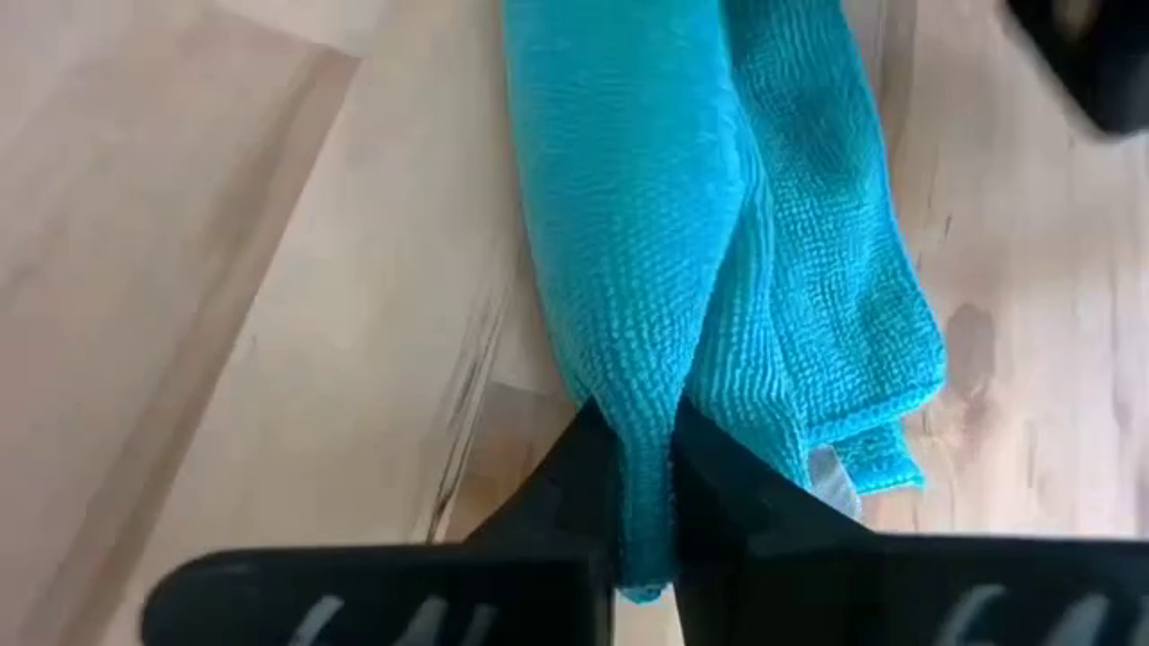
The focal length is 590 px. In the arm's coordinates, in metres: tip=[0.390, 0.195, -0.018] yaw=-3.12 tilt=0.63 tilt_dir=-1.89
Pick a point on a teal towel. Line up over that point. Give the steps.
Teal towel: pixel (731, 295)
Going straight down, the gripper lands at: (637, 424)
Gap right in the picture ≈ 0.014 m
Gap up in the picture ≈ 0.023 m
Picture right, in the arm's axes = (cos(yaw), sin(yaw)) = (cos(-3.12), sin(-3.12)) = (-1.000, -0.022)
Picture up, in the arm's axes = (-sin(yaw), cos(yaw)) = (0.022, -1.000)
Move = gap right × picture right + gap up × picture up = 0.014 × (-1.000, -0.022) + 0.023 × (0.022, -1.000) = (-0.013, -0.023) m
Goal = tip + move = (0.390, 0.195) + (-0.013, -0.023) = (0.377, 0.172) m
Distance to move = √((-0.013)² + (-0.023)²) = 0.026 m
Lined up before moving (within 0.02 m)? 0.026 ≥ 0.02, so no
